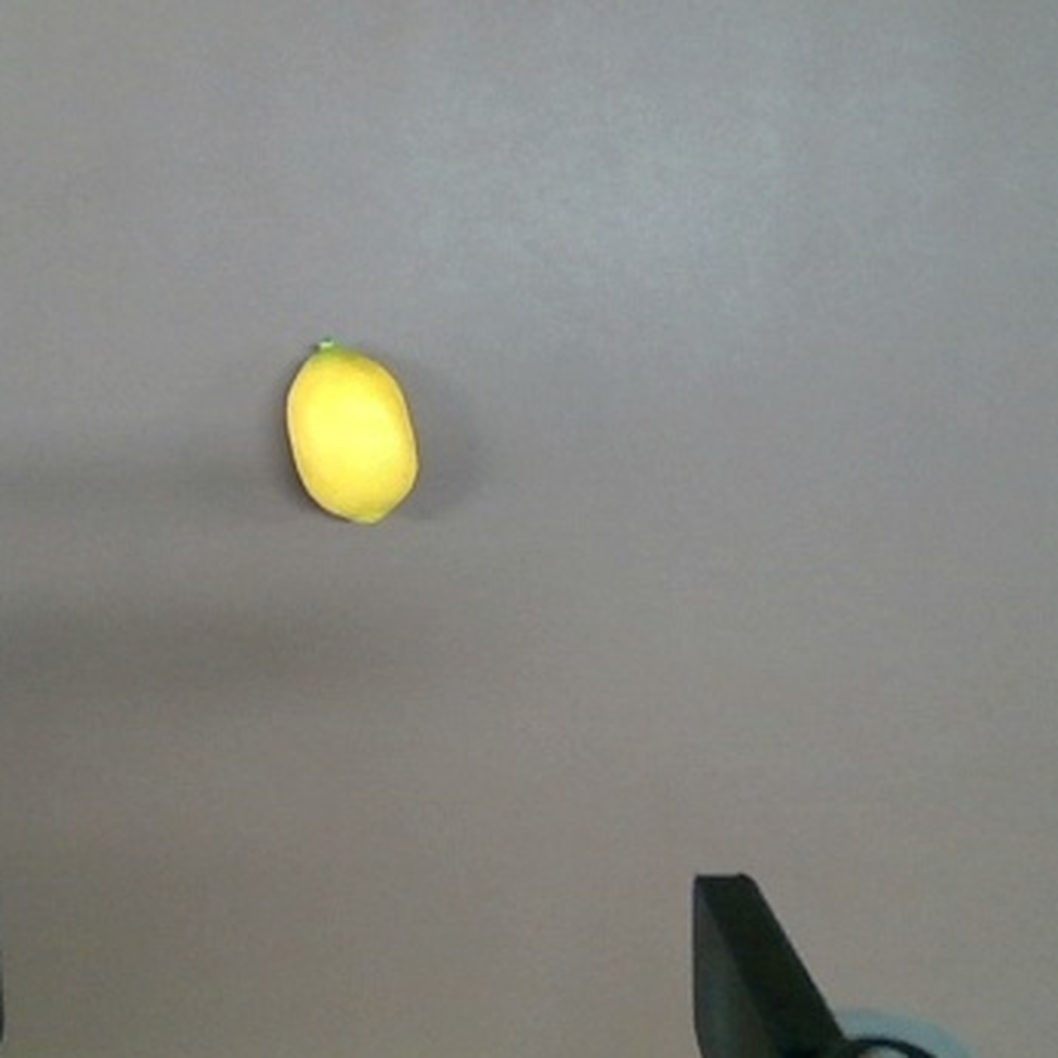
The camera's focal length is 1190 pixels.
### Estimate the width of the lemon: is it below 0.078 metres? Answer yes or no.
yes

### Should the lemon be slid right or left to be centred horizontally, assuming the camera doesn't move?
right

